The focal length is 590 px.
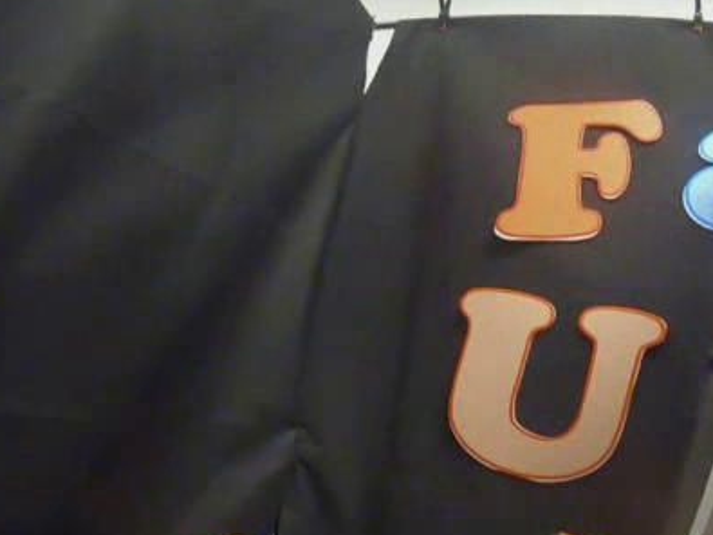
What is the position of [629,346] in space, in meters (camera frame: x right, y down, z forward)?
(0.404, 0.132, 0.783)

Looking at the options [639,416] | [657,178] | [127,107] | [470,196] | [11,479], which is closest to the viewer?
[11,479]

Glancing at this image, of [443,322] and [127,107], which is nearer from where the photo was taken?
[127,107]

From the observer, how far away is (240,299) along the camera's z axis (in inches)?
34.47

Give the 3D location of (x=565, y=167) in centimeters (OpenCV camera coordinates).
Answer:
(35.9, -19.9, 93.6)

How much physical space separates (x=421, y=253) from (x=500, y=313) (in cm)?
20.4

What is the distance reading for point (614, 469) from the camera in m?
0.735

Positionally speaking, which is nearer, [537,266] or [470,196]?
[537,266]

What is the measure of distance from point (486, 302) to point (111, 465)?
63.8 cm

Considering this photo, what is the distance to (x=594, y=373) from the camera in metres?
0.800

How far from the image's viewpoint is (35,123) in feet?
1.740

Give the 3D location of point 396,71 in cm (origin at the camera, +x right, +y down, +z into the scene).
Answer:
(8.0, -48.4, 118.6)

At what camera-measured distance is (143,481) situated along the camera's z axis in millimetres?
694

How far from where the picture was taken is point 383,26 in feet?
4.180

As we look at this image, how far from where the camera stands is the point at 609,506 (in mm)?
718

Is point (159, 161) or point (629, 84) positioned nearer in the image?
point (159, 161)

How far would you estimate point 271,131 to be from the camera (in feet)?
2.973

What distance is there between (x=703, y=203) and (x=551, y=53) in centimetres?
47.4

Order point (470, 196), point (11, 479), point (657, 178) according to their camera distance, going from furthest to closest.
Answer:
point (470, 196), point (657, 178), point (11, 479)

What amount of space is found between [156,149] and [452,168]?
568 mm

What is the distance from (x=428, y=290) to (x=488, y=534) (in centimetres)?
48.3

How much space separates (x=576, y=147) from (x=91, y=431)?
0.902 meters

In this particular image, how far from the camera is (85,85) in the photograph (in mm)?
580
